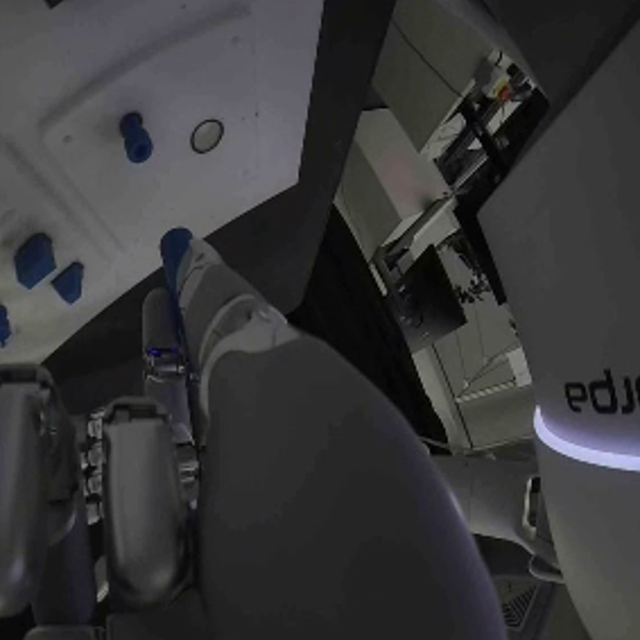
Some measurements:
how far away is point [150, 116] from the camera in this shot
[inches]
5.4 in.
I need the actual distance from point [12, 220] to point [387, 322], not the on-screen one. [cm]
132.7 cm.
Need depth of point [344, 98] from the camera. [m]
0.238 m.
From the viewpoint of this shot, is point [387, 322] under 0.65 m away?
No.
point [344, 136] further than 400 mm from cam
No.
